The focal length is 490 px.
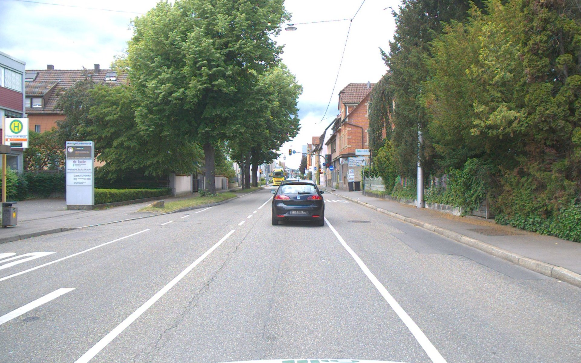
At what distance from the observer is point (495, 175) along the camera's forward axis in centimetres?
1591

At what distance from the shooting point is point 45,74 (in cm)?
5663

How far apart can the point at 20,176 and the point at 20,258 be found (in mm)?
32892

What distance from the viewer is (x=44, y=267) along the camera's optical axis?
9446mm

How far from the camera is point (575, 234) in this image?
10.7 m

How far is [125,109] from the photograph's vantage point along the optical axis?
120 feet

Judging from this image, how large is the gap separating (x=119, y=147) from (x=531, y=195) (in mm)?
31563

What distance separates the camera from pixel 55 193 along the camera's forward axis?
39321 millimetres

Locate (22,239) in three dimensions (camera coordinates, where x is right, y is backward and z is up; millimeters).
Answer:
(-7787, -13945, -1652)

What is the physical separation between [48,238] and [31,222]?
485 centimetres

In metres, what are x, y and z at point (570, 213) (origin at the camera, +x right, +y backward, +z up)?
(6.10, -10.81, -0.73)

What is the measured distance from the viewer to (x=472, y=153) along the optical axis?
1709cm

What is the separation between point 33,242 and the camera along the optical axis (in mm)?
13717

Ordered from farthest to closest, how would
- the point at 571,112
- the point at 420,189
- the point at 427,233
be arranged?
the point at 420,189 → the point at 427,233 → the point at 571,112

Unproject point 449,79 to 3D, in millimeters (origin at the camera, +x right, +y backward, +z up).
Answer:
(4155, -13138, 2538)

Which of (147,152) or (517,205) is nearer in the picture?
(517,205)

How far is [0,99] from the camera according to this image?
36317 millimetres

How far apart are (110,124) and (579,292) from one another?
35978 mm

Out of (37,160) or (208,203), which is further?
(37,160)

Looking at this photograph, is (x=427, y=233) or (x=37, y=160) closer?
(x=427, y=233)

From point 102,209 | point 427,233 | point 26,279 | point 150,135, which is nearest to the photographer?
point 26,279

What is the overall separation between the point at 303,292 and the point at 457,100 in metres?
7.46

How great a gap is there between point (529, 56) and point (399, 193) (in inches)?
735
